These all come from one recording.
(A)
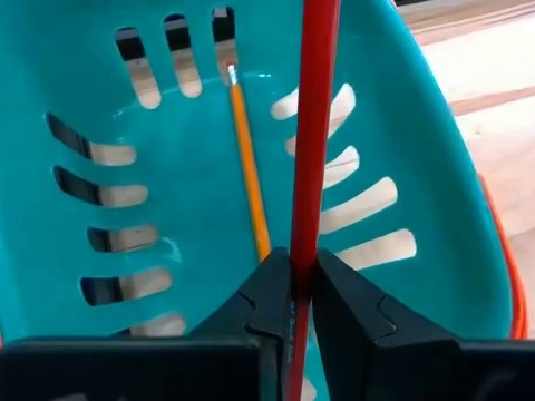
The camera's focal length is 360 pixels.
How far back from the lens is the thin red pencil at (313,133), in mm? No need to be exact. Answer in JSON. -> {"value_mm": 81}
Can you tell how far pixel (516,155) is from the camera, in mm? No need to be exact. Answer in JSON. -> {"value_mm": 248}
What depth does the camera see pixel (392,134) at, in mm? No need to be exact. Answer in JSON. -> {"value_mm": 158}
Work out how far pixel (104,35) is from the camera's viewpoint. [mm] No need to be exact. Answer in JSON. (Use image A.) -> {"value_mm": 185}
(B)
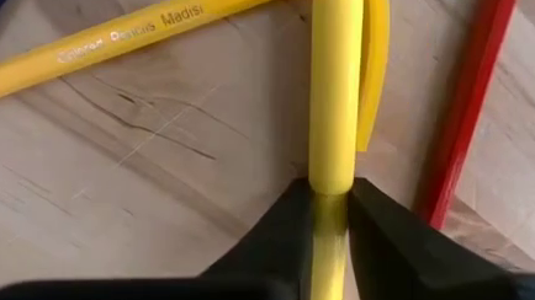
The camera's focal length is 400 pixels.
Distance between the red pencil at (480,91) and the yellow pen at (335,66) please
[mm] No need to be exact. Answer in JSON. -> {"value_mm": 38}
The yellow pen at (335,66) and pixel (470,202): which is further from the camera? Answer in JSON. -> {"value": "pixel (470,202)"}
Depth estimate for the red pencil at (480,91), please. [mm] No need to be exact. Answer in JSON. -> {"value_mm": 94}
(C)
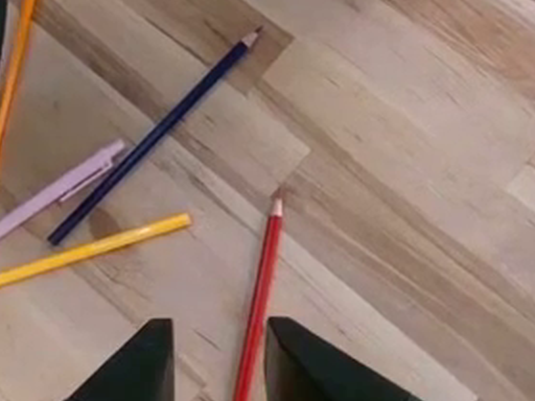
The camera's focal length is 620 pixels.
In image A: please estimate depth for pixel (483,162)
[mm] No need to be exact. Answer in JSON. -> {"value_mm": 244}
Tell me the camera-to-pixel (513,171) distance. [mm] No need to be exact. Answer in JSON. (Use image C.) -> {"value_mm": 339}
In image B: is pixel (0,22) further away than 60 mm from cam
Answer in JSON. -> {"value": true}
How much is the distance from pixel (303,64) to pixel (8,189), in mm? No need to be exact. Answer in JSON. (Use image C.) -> {"value_mm": 188}
